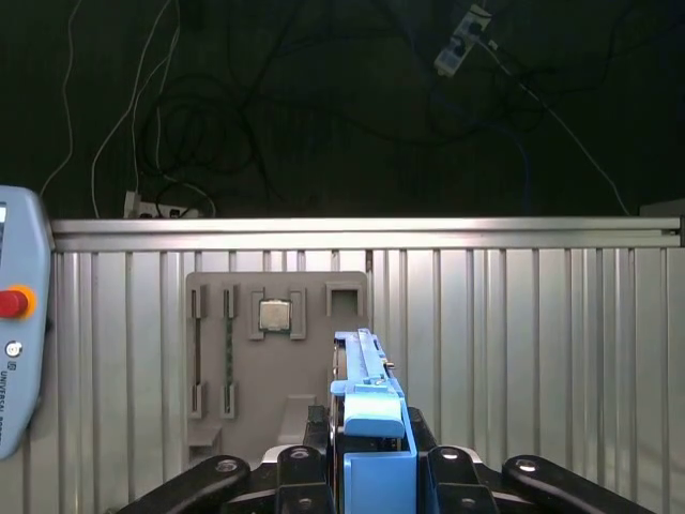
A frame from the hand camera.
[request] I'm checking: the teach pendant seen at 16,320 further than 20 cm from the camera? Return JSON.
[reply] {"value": true}
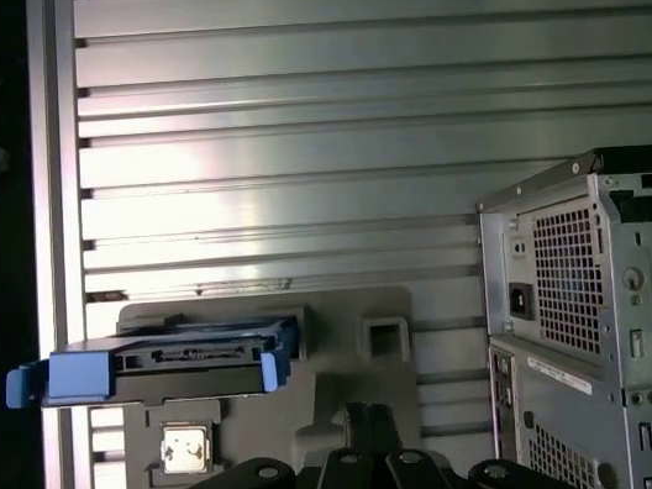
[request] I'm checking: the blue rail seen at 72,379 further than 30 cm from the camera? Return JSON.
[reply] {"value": false}
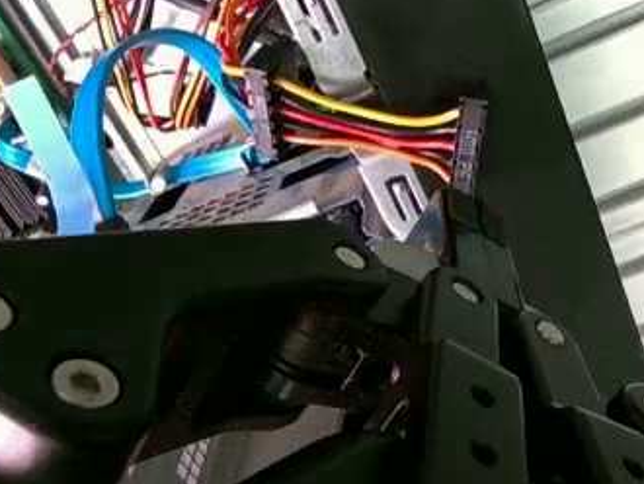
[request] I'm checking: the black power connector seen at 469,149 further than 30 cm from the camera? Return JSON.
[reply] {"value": false}
